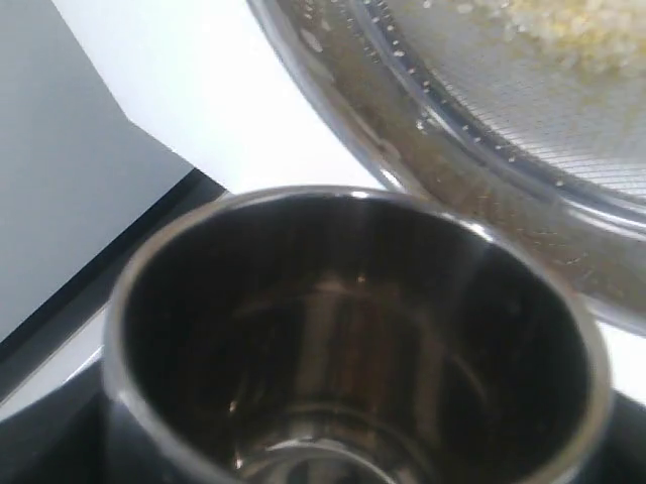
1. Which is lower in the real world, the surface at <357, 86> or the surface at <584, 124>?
the surface at <584, 124>
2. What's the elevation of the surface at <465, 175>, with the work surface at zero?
about 2.6 cm
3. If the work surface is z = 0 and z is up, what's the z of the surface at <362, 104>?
about 3.3 cm
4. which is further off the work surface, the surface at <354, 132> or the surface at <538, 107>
the surface at <354, 132>
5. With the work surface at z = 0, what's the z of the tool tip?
about 12.1 cm
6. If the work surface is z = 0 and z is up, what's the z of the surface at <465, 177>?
about 2.7 cm
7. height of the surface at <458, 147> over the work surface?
about 1.8 cm
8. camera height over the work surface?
about 13.6 cm
